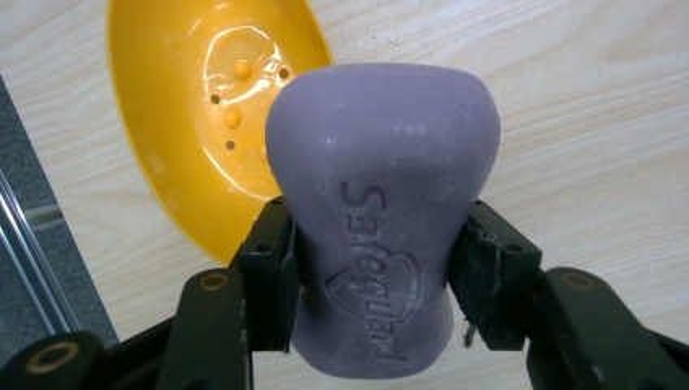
Query: What's the camera's distance to the orange soap dish at (x=203, y=122)? Reply in plain English.
Result: Estimated at 5.9 in.
Query: Of the two, the spot at pixel (x=181, y=44) and the spot at pixel (x=636, y=246), which is closest to the camera? Reply in plain English.
Result: Going with the spot at pixel (x=181, y=44).
Query: How far back from the lens is the spot at pixel (x=522, y=129)? Reply in plain English.
Result: 6.8 in or so.
Query: How far from the camera would you say the spot at pixel (x=655, y=36) is? Reply in plain English.
Result: The camera is 6.5 in from the spot at pixel (x=655, y=36).
